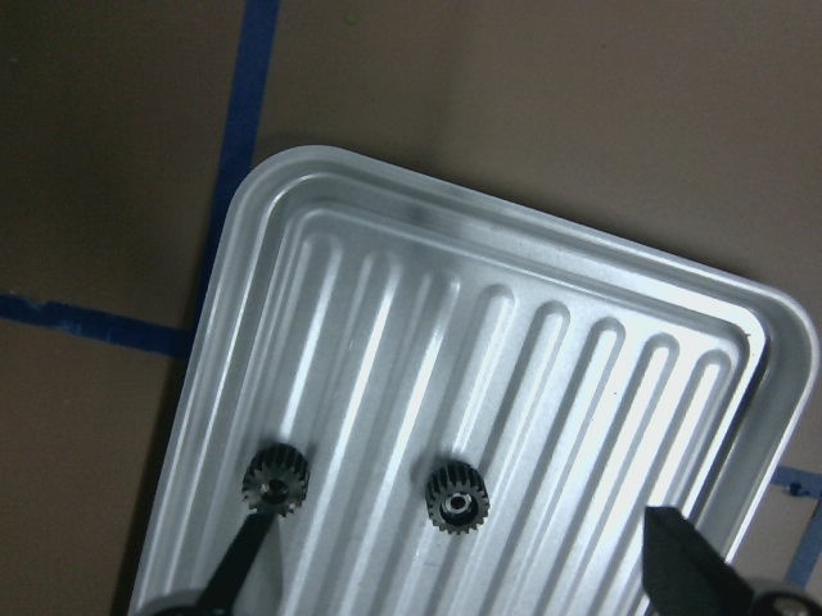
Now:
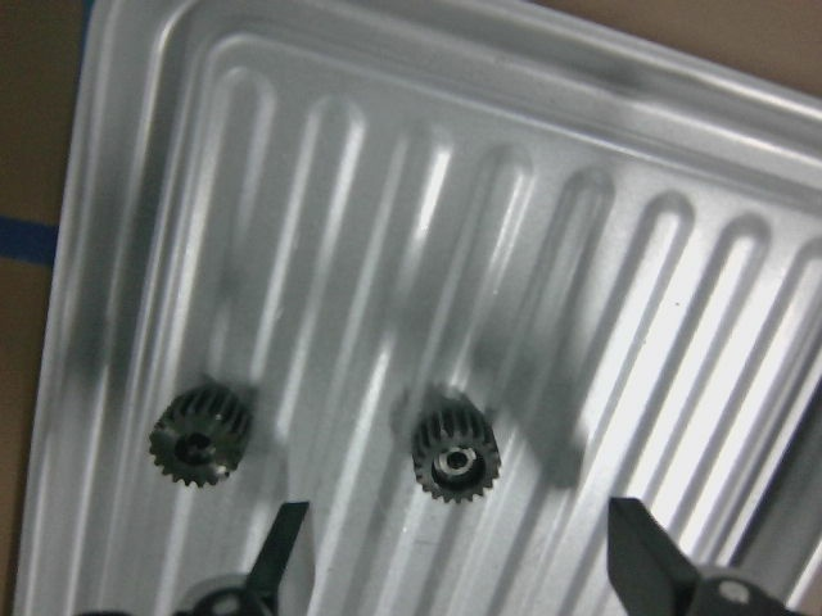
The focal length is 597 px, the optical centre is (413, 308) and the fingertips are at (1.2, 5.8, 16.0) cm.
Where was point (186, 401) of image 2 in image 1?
[269, 456]
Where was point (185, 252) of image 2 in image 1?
[273, 351]
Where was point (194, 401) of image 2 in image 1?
[275, 456]
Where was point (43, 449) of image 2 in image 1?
[165, 488]
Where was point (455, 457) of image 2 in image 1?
[456, 501]
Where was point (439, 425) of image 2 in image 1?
[446, 476]
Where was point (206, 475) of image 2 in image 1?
[279, 510]
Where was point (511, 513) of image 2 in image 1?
[496, 543]
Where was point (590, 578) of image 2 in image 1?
[553, 595]
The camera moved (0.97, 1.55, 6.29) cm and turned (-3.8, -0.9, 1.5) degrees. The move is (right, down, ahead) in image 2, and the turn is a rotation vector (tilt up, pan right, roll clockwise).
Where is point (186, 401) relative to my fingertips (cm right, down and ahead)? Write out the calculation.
Same point in image 1: (269, 456)
Lens distortion: small
Corrected for the turn = (269, 456) rotated by (3.8, 0.9, -1.5) degrees = (284, 418)
Shift in x = 284 − 186 = 98 px
Pixels from centre = 284 − 413 = -129 px
Depth = (focal length × move right − pixels from centre × move ahead) / shift = (597 × 0.97 − (-129) × 6.29) / 98 = (579.09 − (-811.41)) / 98 = 1390.5 / 98 = 14.2 cm
Right of the camera = (x − centre x) × depth / focal length = (186 − 413) × 14.2 / 597 = -5.4 cm
Down from the camera = (y − centre y) × depth / focal length = (401 − 308) × 14.2 / 597 = 2.2 cm
From the fingertips = (right, down, depth) − fingertips = (-5.4, 2.2, 14.2) − (1.2, 5.8, 16.0) = (-6.6, -3.6, -1.8) cm
Is that point where the fingertips would close? no
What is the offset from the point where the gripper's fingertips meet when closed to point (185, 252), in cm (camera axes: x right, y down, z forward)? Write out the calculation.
Same point in image 1: (273, 351)
Lens distortion: small
Corrected for the turn = (273, 351) rotated by (3.8, 0.9, -1.5) degrees = (284, 315)
Shift in x = 284 − 185 = 99 px
Pixels from centre = 284 − 413 = -129 px
Depth = (focal length × move right − pixels from centre × move ahead) / shift = (597 × 0.97 − (-129) × 6.29) / 99 = (579.09 − (-811.41)) / 99 = 1390.5 / 99 = 14.0 cm
Right of the camera = (x − centre x) × depth / focal length = (185 − 413) × 14.0 / 597 = -5.3 cm
Down from the camera = (y − centre y) × depth / focal length = (252 − 308) × 14.0 / 597 = -1.3 cm
From the fingertips = (right, down, depth) − fingertips = (-5.3, -1.3, 14.0) − (1.2, 5.8, 16.0) = (-6.5, -7.1, -2.0) cm
Is that point where the fingertips would close? no
